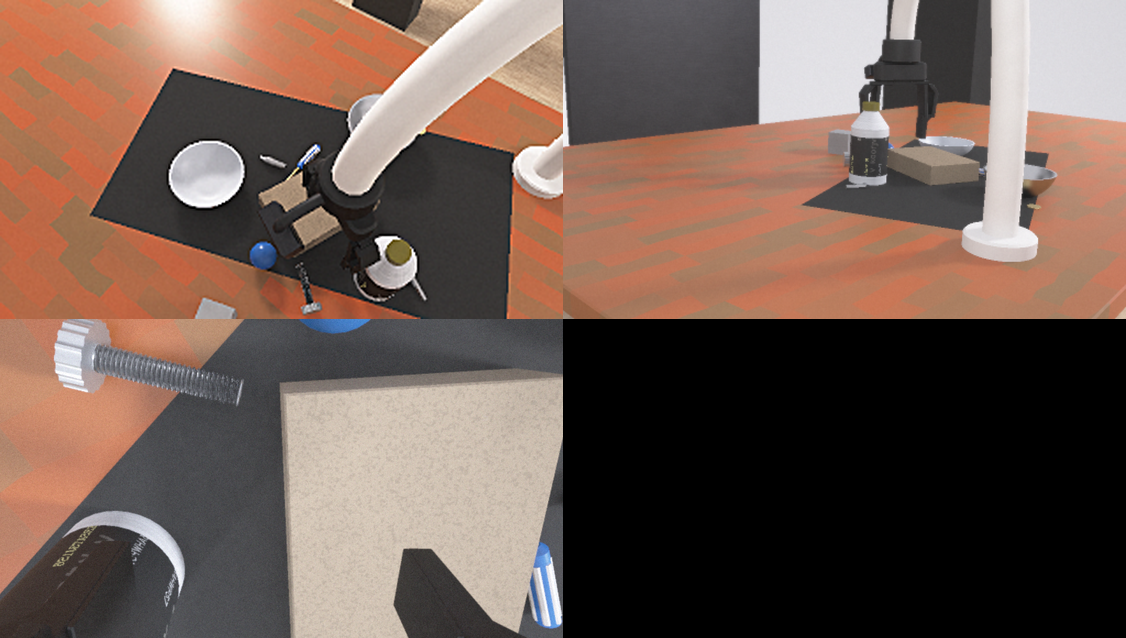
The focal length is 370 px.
Comparing the screwdriver seen at column 544, row 590 with the box seen at column 413, row 490, the object at greater depth is the screwdriver.
Ranking the bolt seen at column 96, row 359 and the surface at column 433, row 371 by depth, the farther comes out as the surface at column 433, row 371.
From the lens, the surface at column 129, row 354 is about 14.2 cm away.
The depth of the surface at column 512, row 346 is 16.5 cm.
The distance between the lens and the surface at column 542, row 478 is 15.0 cm.
Comparing how far the surface at column 561, row 450 and the surface at column 365, row 320 are from the camera, the farther is the surface at column 561, row 450.
